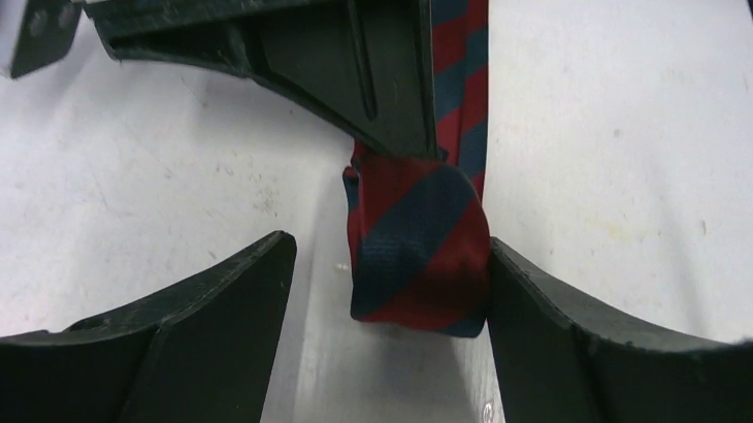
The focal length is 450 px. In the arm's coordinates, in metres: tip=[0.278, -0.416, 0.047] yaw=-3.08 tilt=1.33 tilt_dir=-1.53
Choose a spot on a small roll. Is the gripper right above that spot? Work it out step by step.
Small roll: at (418, 250)
Spot straight below the gripper: (384, 244)
Error right in the image ≈ 0.010 m
Error up in the image ≈ -0.008 m
Image right, in the arm's axes = (cos(yaw), sin(yaw)) = (cos(-3.08), sin(-3.08)) = (-0.998, -0.062)
Image up, in the arm's axes = (-sin(yaw), cos(yaw)) = (0.062, -0.998)
Move = error right · image right + error up · image up = 0.010 · (-0.998, -0.062) + (-0.008) · (0.062, -0.998) = (-0.010, 0.007) m
Goal = tip + move = (0.278, -0.416) + (-0.010, 0.007) = (0.268, -0.409) m
Distance to move = √((-0.010)² + 0.007²) = 0.012 m
Lined up (within 0.02 m)? 0.012 < 0.02, so yes
